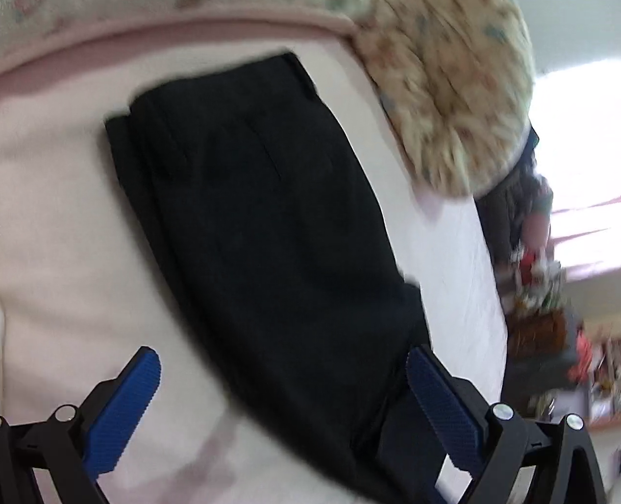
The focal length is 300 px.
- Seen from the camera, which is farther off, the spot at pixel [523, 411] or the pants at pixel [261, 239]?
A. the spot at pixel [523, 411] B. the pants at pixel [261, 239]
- A
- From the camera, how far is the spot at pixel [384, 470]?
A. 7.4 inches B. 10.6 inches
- B
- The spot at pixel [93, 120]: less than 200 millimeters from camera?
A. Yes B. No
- A
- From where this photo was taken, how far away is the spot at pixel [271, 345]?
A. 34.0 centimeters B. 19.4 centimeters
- B
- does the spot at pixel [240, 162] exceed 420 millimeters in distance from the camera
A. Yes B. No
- B
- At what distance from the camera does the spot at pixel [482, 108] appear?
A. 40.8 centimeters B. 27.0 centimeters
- A
